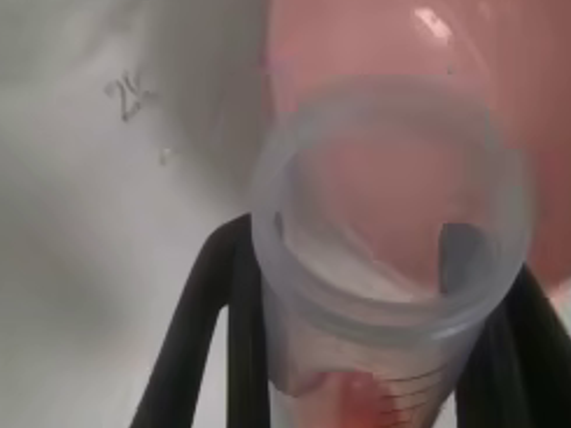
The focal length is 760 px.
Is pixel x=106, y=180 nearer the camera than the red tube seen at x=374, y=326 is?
No
